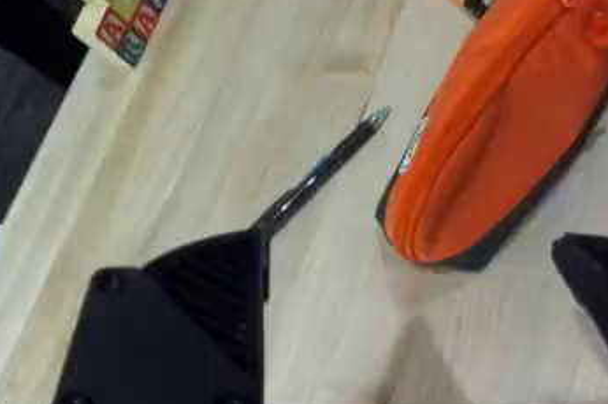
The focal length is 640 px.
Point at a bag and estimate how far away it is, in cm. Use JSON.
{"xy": [510, 95], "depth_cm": 34.4}
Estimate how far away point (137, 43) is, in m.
0.599
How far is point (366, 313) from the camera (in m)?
0.416
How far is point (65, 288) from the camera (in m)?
0.542
